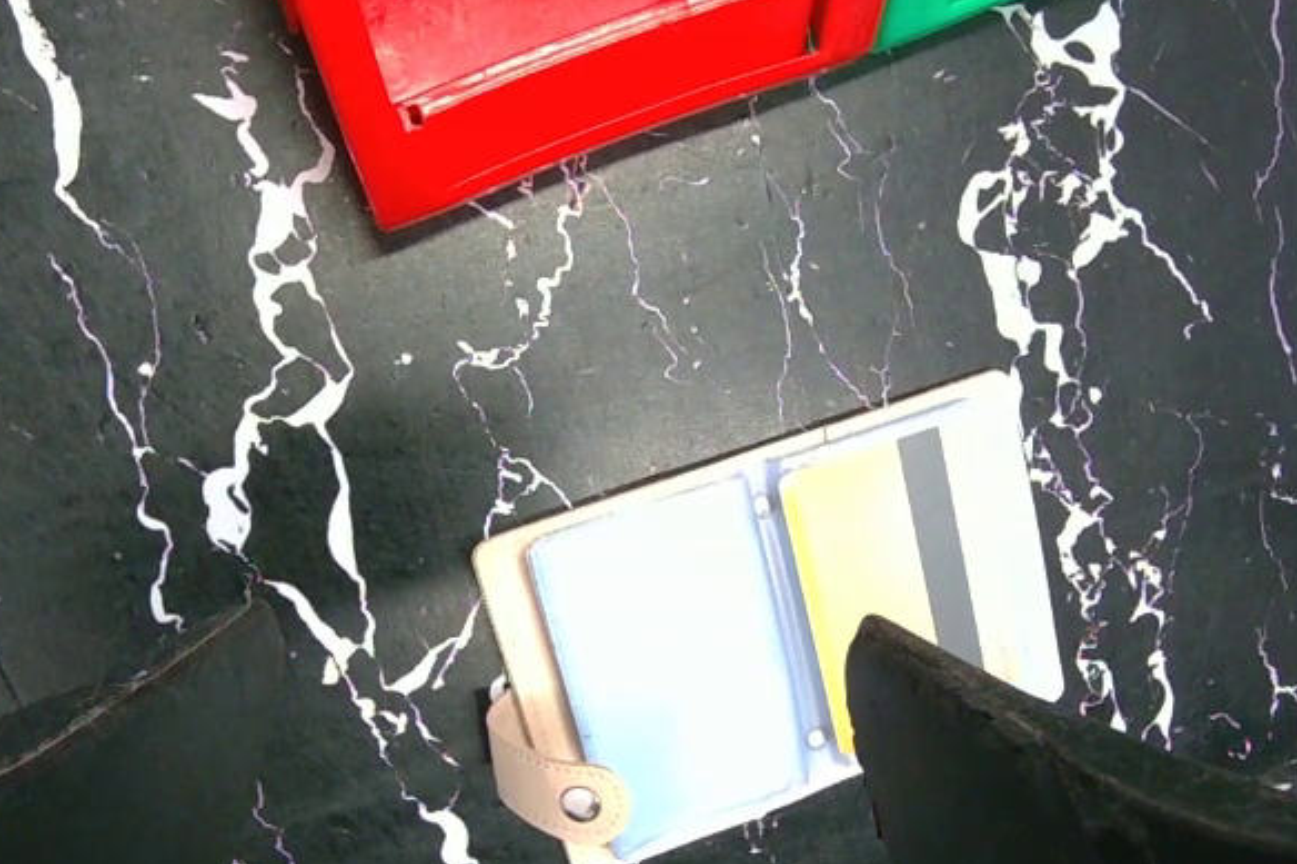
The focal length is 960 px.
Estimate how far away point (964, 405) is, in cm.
26.6
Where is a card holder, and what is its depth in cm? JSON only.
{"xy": [682, 594], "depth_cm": 25.9}
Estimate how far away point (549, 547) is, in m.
0.248
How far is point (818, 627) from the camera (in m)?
0.266
